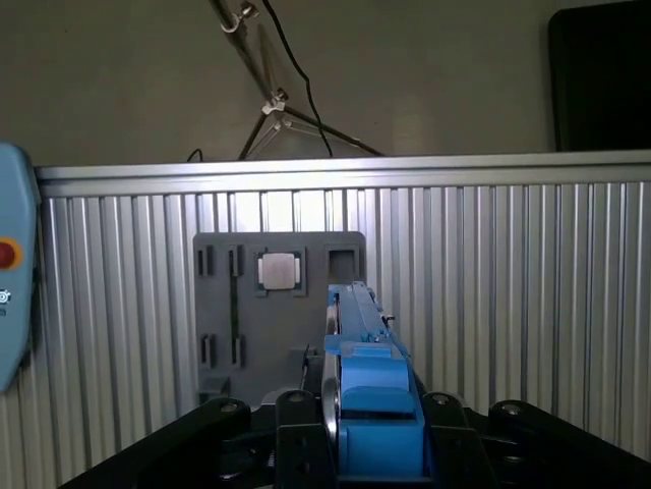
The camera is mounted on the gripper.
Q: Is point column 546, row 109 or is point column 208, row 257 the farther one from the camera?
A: Point column 546, row 109
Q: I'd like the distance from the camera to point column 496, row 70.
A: 124.8 cm
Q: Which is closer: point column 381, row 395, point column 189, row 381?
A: Point column 381, row 395
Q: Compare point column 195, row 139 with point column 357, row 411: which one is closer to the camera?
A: Point column 357, row 411
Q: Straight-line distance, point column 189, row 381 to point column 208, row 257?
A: 16.1 cm
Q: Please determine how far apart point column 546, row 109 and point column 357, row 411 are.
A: 142.4 cm
